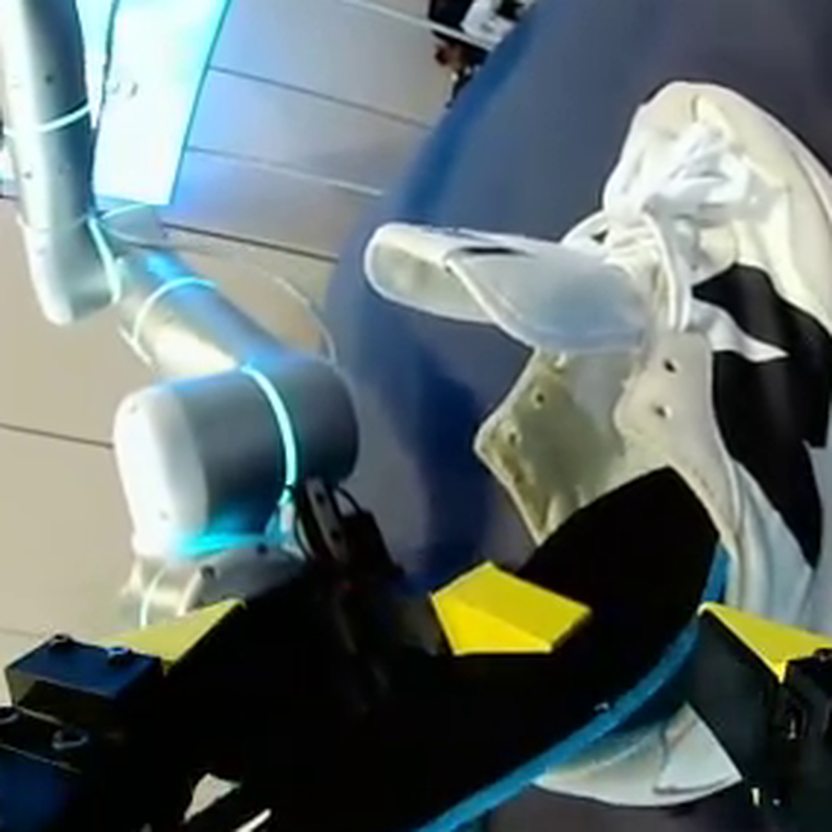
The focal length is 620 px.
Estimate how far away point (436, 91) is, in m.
2.713
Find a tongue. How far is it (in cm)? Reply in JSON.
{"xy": [553, 296], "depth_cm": 15.4}
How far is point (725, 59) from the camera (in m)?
0.284
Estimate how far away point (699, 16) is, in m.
0.306
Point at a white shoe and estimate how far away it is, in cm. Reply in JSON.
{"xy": [707, 316], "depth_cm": 17.8}
